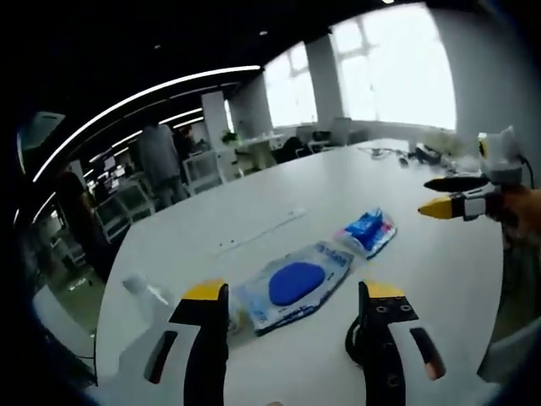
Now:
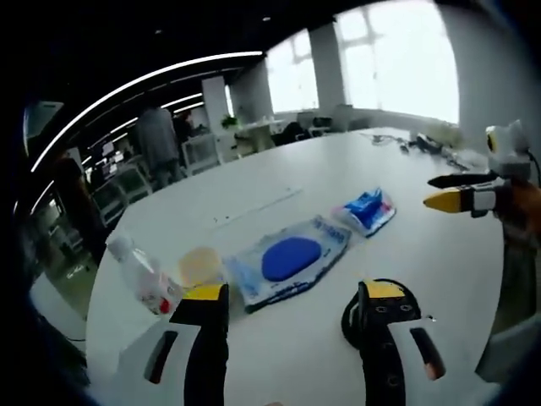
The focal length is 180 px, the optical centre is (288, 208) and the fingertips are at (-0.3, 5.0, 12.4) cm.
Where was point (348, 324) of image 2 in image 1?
[352, 343]
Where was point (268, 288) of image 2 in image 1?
[276, 313]
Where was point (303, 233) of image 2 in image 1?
[306, 258]
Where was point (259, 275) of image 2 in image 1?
[267, 301]
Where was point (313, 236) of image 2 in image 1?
[316, 260]
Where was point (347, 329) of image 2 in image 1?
[350, 348]
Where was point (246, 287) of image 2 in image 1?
[255, 313]
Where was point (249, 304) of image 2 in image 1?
[259, 329]
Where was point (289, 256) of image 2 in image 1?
[294, 281]
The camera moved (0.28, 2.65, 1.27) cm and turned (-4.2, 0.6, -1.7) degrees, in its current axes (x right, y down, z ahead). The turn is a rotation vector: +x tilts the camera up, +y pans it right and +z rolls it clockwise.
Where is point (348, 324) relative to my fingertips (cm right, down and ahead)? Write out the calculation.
In image 1: (352, 343)
Lens distortion: too large to triangulate
Estimated depth ≈ 18.4 cm
Right of the camera ≈ 7.6 cm
Down from the camera ≈ 14.6 cm
Offset = (right, down, depth) − fingertips = (7.6, 14.6, 18.4) − (-0.3, 5.0, 12.4) = (7.9, 9.6, 6.0) cm
Between the fingers? no
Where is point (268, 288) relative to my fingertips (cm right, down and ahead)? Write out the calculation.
In image 1: (276, 313)
Lens distortion: too large to triangulate
Estimated depth ≈ 24.7 cm
Right of the camera ≈ -3.0 cm
Down from the camera ≈ 11.9 cm
Offset = (right, down, depth) − fingertips = (-3.0, 11.9, 24.7) − (-0.3, 5.0, 12.4) = (-2.7, 6.9, 12.3) cm
Between the fingers? no
